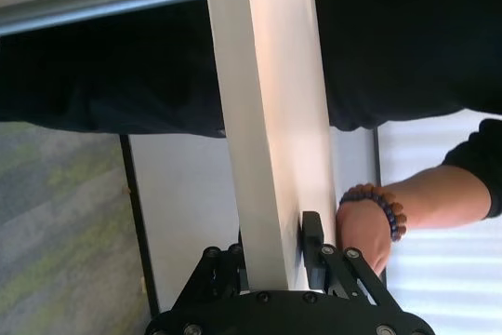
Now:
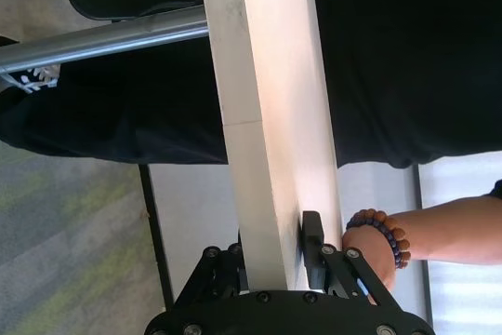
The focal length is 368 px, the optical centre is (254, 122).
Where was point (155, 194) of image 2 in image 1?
[136, 170]
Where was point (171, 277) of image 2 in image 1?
[150, 248]
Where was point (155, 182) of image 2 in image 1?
[137, 160]
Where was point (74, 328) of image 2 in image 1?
[59, 289]
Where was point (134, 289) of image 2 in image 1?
[115, 259]
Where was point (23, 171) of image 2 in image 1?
[12, 144]
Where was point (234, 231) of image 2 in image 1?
[210, 206]
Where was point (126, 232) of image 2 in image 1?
[108, 205]
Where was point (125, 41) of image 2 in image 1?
moved
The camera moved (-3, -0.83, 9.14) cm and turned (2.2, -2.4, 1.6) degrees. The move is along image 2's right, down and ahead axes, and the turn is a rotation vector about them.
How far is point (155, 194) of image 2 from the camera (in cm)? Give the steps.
Same point in image 1: (136, 170)
Lens distortion: small
Corrected for the turn = (136, 170) rotated by (-2.2, 2.4, -1.6) degrees = (154, 187)
Disparity in y = 187 − 194 = -7 px, too small to triangulate
Estimated depth ≈ 145.5 cm
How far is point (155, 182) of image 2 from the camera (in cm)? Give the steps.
Same point in image 1: (137, 160)
Lens distortion: small
Corrected for the turn = (137, 160) rotated by (-2.2, 2.4, -1.6) degrees = (155, 177)
Disparity in y = 177 − 182 = -5 px, too small to triangulate
Estimated depth ≈ 144.8 cm
